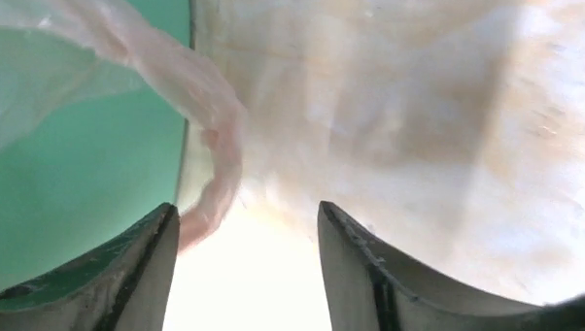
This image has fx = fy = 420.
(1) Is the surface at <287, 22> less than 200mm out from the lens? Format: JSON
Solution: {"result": true}
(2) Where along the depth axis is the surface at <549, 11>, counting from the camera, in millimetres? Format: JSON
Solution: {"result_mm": 120}
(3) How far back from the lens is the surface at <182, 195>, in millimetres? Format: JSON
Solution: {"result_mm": 197}
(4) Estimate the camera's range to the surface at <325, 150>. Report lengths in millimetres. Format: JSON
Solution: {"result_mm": 164}
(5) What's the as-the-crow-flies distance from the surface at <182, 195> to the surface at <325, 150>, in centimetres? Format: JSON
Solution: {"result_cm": 7.6}
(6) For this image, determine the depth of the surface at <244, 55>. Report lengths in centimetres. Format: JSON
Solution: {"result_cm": 16.5}
